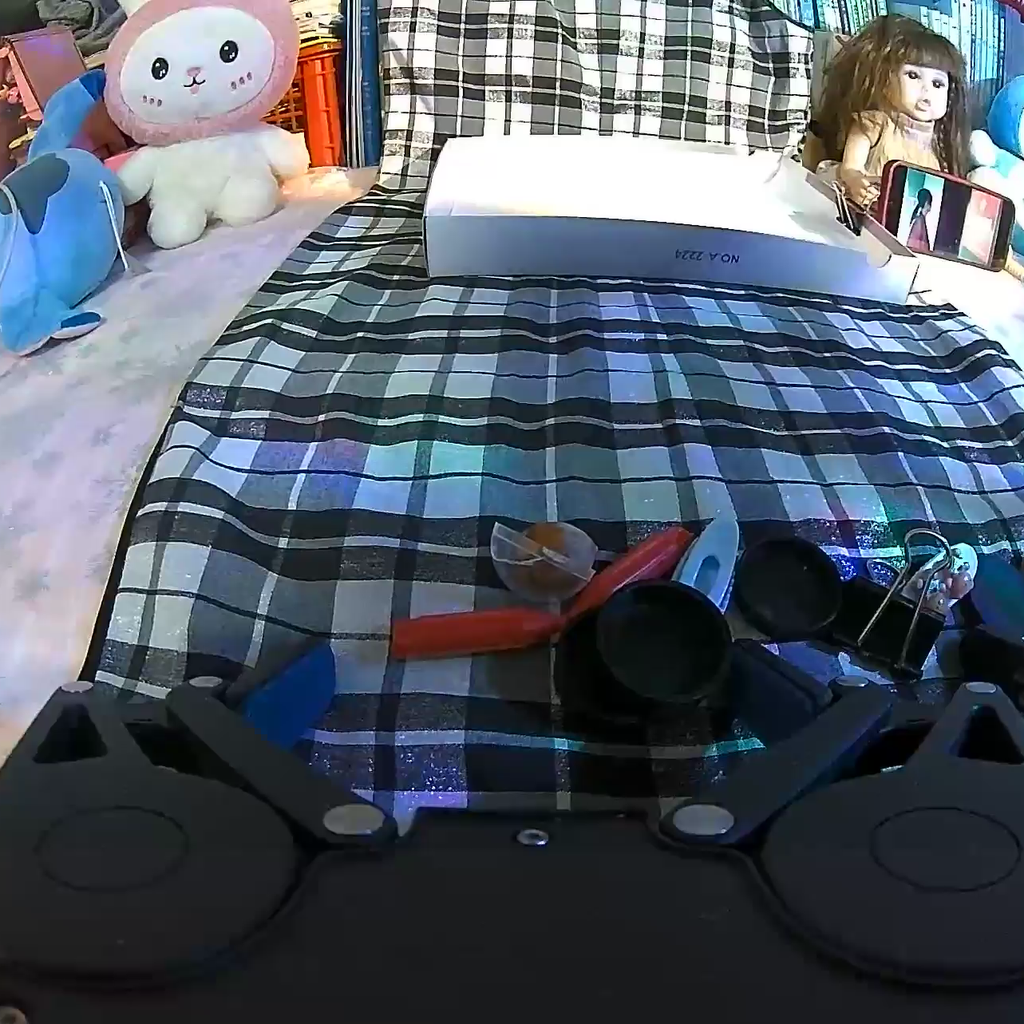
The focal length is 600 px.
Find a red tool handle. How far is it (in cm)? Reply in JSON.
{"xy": [497, 628], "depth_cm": 15.2}
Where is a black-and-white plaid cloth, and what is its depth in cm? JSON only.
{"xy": [373, 416], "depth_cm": 22.3}
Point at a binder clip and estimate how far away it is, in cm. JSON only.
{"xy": [892, 625], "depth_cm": 14.6}
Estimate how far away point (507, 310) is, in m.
0.276
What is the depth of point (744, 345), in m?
0.258
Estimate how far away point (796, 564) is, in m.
0.166
